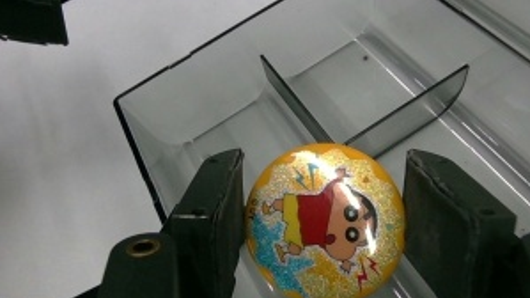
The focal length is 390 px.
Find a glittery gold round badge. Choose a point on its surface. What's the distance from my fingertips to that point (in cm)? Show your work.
Where the fingertips would meet: pixel (320, 176), depth ≈ 11.2 cm
Glittery gold round badge: pixel (325, 217), depth ≈ 8.6 cm
Ahead = object depth - fingertip depth = 8.6 - 11.2 = -2.6 cm
Right of the fingertips ≈ -0.1 cm
Down from the fingertips ≈ 0.8 cm
Distance = sqrt(ahead^2 + right^2 + down^2) = sqrt((-2.6)^2 + (-0.1)^2 + 0.8^2) = 2.7 cm
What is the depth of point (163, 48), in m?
0.223
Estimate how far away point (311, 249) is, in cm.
8.5
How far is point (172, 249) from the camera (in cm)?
6.5
